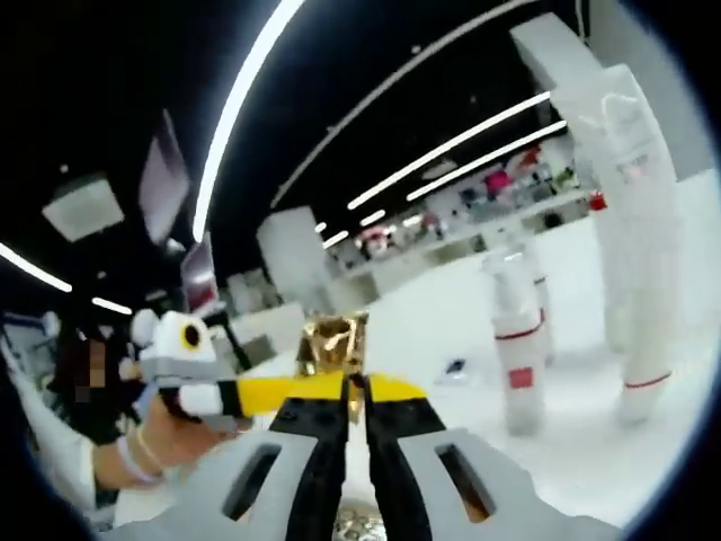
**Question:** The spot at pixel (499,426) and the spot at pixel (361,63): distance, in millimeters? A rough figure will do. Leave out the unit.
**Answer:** 2945

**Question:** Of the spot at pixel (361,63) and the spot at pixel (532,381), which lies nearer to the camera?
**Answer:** spot at pixel (532,381)

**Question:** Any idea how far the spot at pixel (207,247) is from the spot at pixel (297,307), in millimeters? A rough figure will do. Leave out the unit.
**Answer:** 1480

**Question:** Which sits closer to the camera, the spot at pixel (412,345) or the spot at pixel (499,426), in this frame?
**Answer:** spot at pixel (499,426)

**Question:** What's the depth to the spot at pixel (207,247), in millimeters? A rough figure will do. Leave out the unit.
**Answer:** 677

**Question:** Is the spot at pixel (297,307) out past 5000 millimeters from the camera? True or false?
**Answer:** false

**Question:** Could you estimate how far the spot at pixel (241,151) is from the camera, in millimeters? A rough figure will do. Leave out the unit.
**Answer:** 2722

